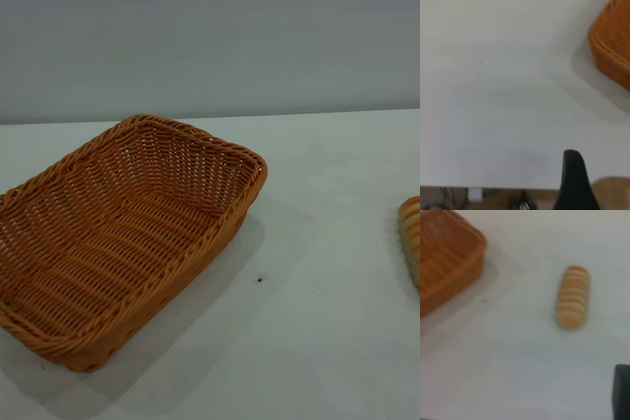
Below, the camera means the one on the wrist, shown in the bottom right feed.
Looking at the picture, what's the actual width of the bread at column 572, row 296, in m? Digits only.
0.066
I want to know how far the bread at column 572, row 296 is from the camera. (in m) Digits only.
0.512
